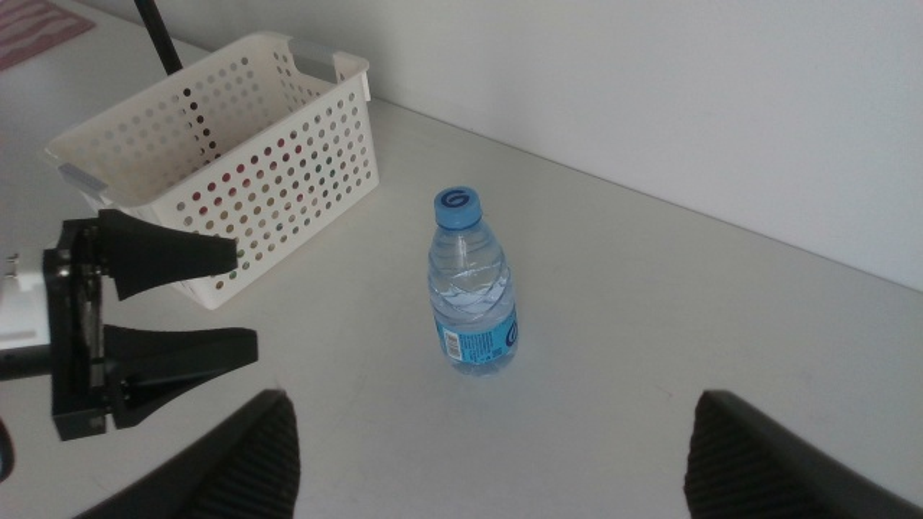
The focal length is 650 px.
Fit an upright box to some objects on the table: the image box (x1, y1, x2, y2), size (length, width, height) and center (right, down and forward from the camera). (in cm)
- clear plastic water bottle: [428, 186, 518, 375], [5.3, 4.6, 15.8], [0.8, 3.1, 47.6] cm

